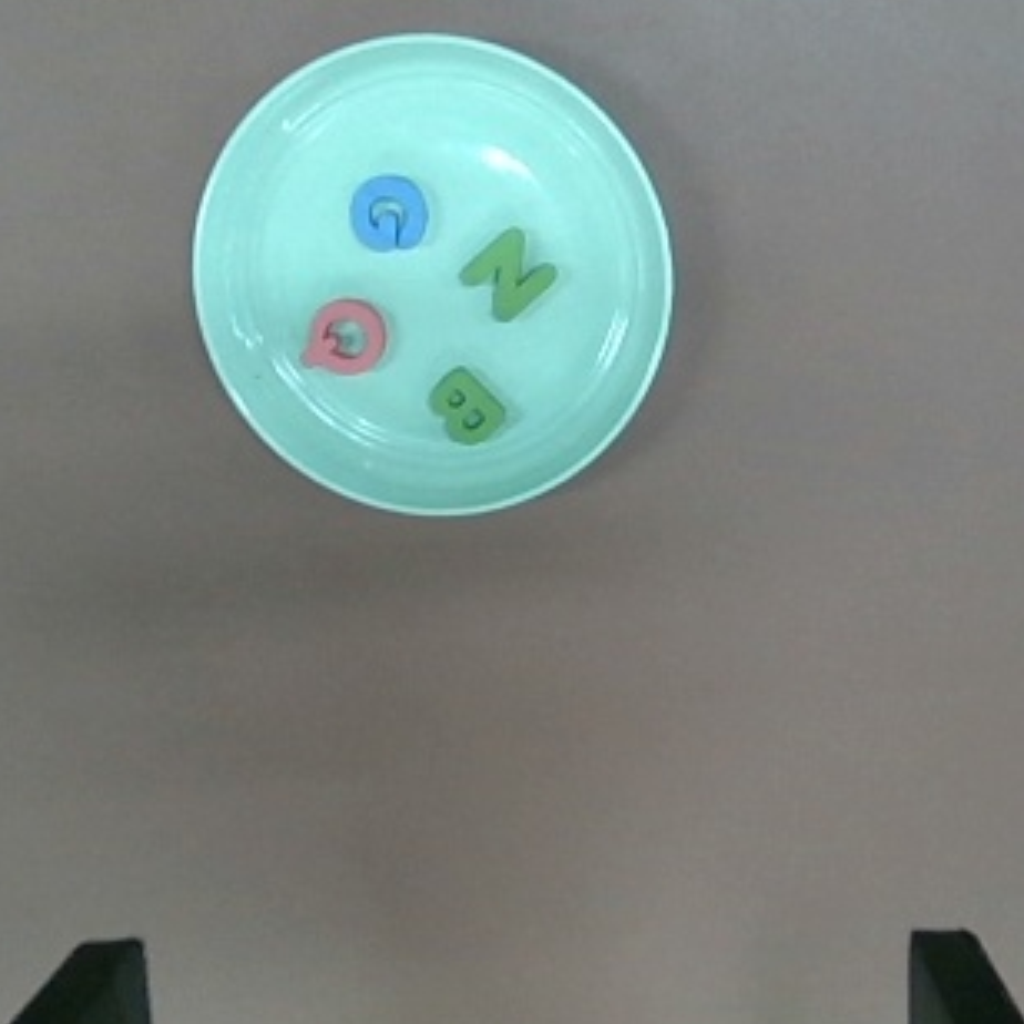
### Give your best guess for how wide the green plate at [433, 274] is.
Around 7.7 in, I'd say.

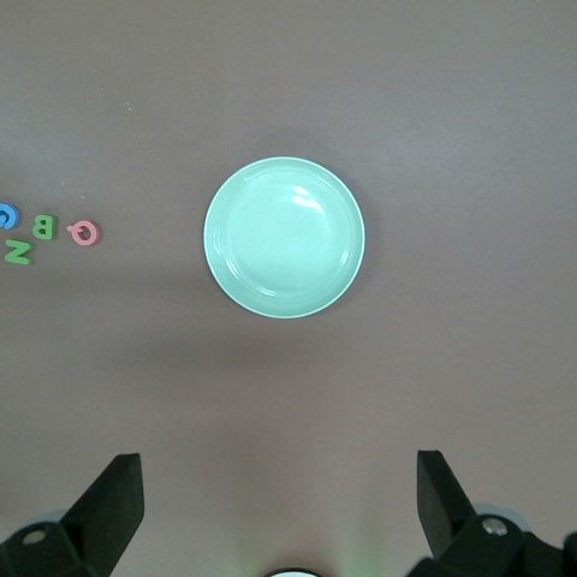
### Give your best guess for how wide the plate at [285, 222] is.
Around 7.8 in, I'd say.

